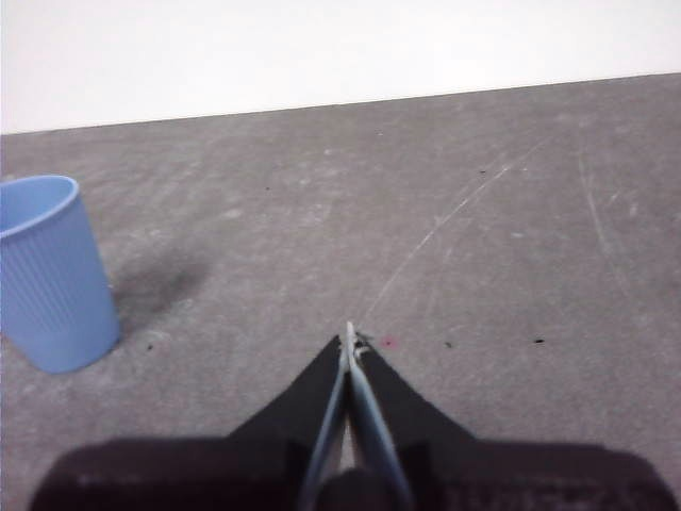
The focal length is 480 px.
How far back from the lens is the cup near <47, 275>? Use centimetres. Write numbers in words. Twenty-seven centimetres.
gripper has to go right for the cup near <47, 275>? No.
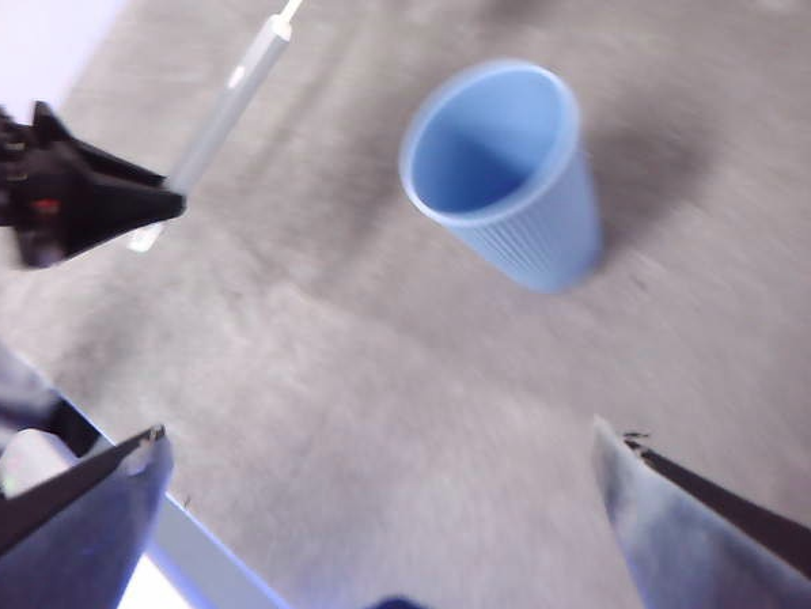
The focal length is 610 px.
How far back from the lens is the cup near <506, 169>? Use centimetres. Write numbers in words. Thirty-four centimetres.
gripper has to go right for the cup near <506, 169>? Yes.
